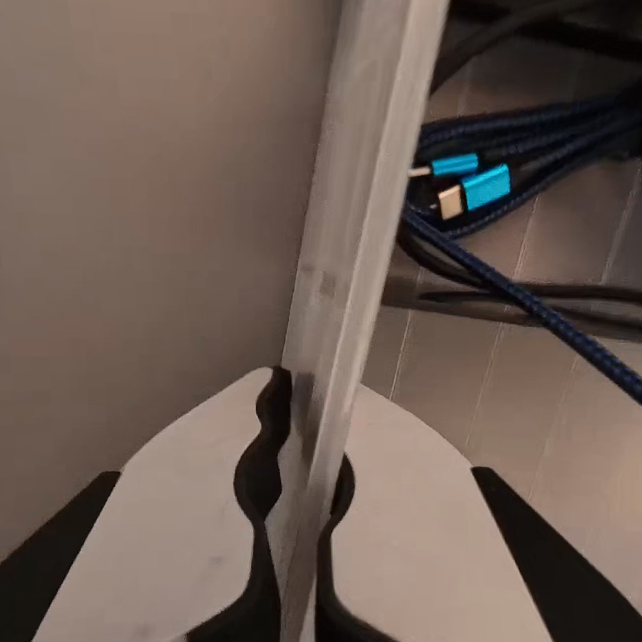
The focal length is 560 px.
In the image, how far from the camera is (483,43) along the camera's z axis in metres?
0.152

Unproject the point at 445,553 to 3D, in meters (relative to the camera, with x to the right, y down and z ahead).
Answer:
(0.018, 0.034, 0.075)

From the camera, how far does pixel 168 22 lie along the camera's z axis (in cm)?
16.4

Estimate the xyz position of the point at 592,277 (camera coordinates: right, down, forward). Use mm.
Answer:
(91, -12, 194)

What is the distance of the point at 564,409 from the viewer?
0.683ft

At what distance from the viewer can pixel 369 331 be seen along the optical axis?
0.094m

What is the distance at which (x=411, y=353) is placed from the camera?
0.190 m

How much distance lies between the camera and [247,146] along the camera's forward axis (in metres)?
0.173

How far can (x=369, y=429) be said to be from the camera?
104mm

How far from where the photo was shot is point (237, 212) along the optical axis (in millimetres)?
176

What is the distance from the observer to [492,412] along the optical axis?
0.668 ft
